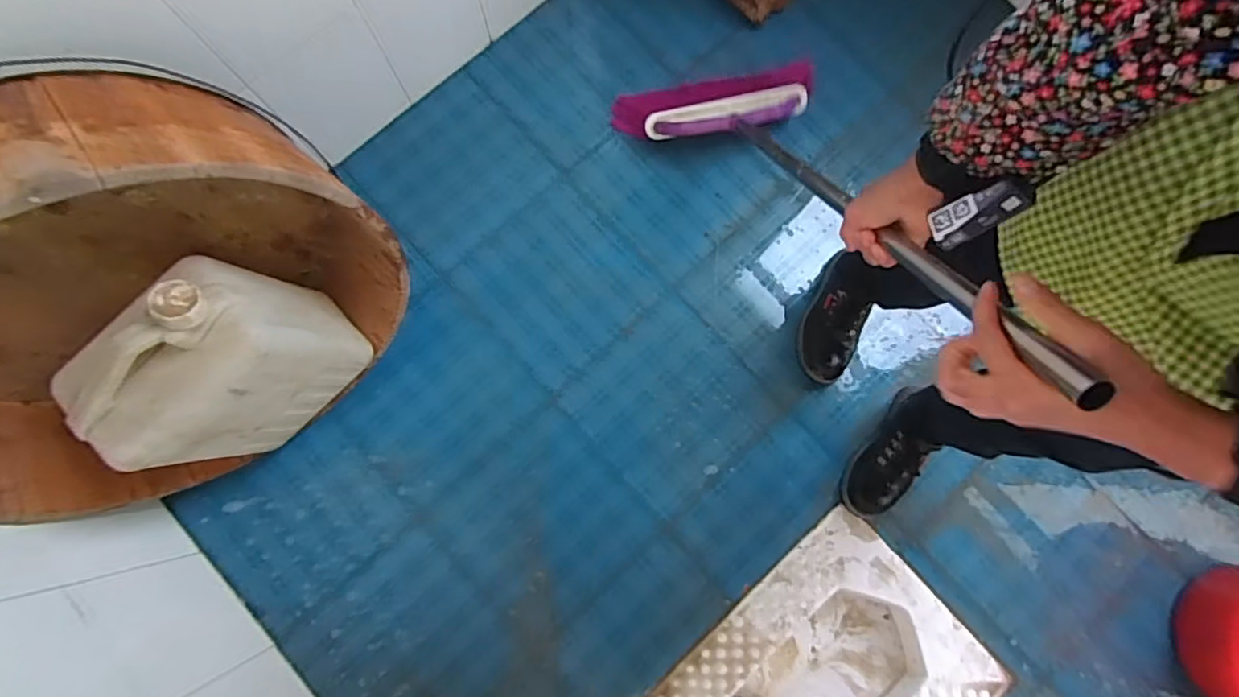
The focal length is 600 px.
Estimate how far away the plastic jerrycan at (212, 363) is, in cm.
80.8
